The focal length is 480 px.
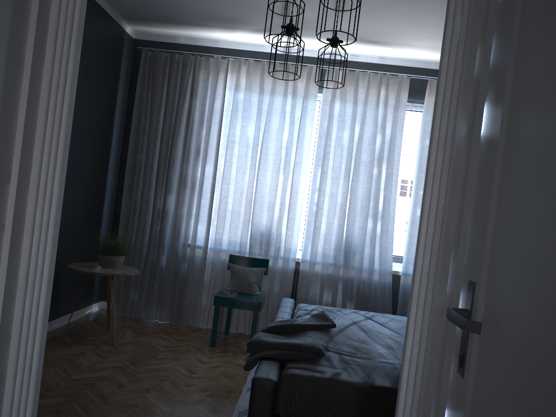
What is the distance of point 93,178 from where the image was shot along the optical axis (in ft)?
15.3

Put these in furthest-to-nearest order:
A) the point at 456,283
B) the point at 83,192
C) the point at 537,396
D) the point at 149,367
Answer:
the point at 83,192 → the point at 149,367 → the point at 456,283 → the point at 537,396

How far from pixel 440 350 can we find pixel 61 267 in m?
3.88

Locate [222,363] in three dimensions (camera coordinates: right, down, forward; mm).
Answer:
(-447, 1195, 3906)

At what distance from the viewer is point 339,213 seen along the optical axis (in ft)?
15.8

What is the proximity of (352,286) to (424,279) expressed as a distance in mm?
3657

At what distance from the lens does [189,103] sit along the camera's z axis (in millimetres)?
4936

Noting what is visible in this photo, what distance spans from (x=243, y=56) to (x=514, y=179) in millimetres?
4581

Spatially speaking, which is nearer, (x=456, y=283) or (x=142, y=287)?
(x=456, y=283)

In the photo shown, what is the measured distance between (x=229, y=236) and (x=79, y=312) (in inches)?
64.8

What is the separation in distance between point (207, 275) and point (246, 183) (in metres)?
1.02

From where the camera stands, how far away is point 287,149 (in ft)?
15.8

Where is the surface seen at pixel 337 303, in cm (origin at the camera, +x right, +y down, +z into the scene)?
(60, 88, 483)

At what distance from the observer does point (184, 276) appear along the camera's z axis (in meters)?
4.99

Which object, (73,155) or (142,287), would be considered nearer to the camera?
(73,155)

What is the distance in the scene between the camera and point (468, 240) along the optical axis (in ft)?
3.70

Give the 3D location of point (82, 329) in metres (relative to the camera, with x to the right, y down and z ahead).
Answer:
(-1.77, 1.03, 4.37)

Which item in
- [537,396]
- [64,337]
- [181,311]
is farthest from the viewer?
[181,311]

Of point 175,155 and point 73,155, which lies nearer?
point 73,155

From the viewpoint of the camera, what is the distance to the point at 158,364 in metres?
3.69

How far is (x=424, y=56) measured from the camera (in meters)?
4.81

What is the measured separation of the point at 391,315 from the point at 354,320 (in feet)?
1.90

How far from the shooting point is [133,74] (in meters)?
5.22
